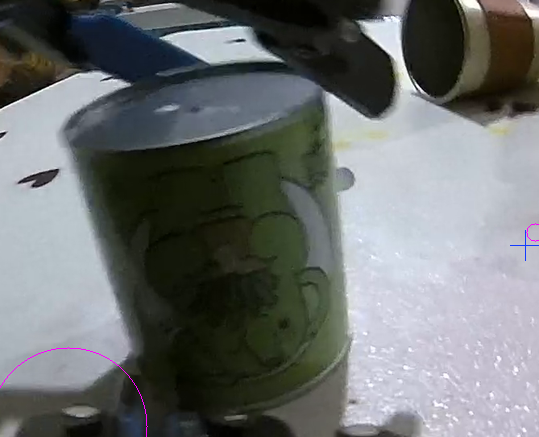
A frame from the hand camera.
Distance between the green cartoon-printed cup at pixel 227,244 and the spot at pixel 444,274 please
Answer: approx. 105 mm
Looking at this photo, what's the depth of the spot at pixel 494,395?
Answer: approx. 159 mm
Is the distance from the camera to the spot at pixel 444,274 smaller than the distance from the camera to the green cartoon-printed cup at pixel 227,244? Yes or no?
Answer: no
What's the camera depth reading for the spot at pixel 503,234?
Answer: approx. 235 mm
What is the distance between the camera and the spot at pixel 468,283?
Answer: approx. 209 mm
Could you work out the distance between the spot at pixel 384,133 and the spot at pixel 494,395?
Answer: approx. 219 mm
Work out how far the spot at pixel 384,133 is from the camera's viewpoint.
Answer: approx. 353 mm
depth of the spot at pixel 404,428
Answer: approx. 154 mm
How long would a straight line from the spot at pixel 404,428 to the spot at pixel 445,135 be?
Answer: approx. 223 mm
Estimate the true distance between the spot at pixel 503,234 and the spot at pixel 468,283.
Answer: approx. 39 mm
